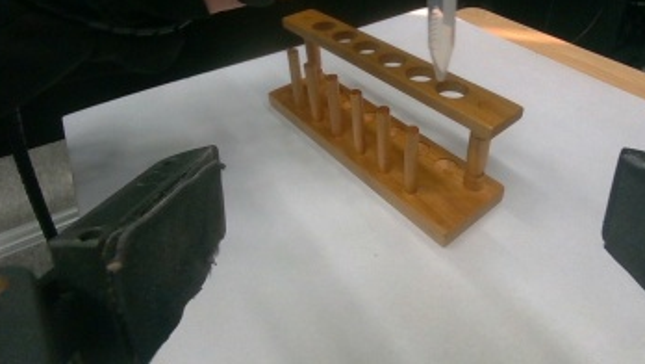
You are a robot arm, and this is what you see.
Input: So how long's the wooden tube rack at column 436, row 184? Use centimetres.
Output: 21.2
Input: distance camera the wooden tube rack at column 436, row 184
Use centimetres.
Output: 30.4
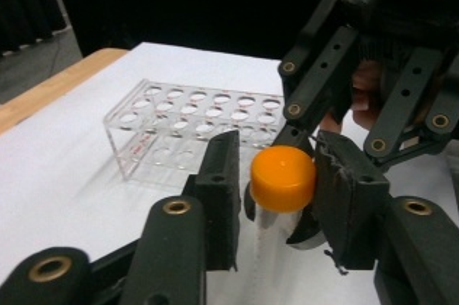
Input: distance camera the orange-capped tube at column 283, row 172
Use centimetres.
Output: 9.9
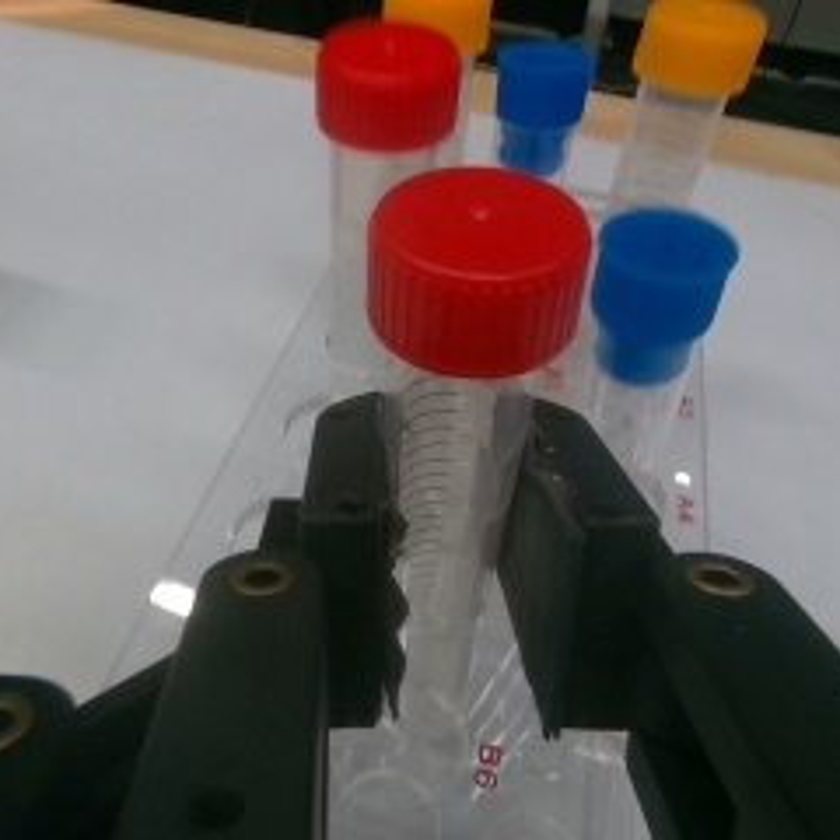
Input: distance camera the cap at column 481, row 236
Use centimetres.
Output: 5.6
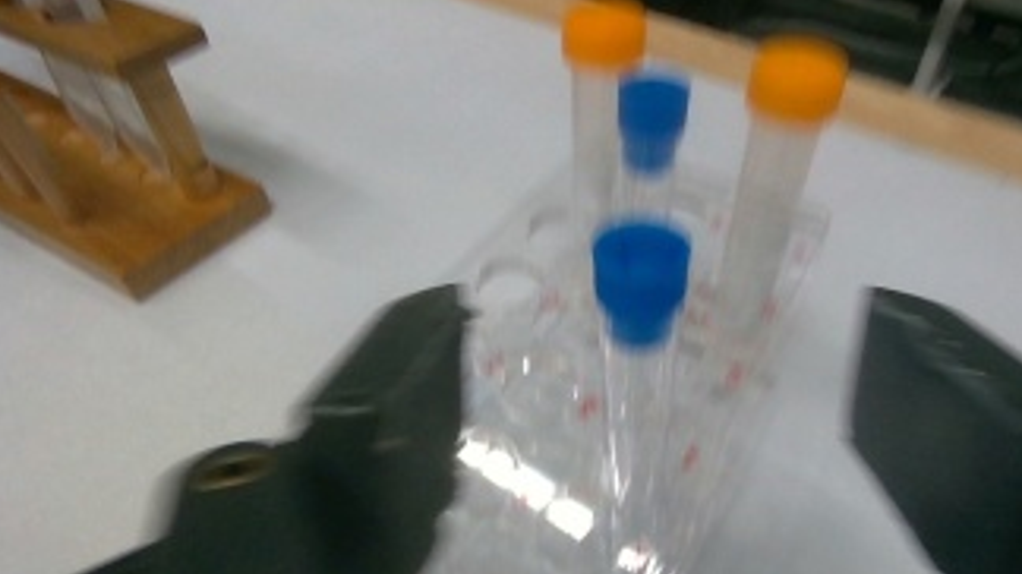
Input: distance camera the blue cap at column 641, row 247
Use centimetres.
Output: 11.2
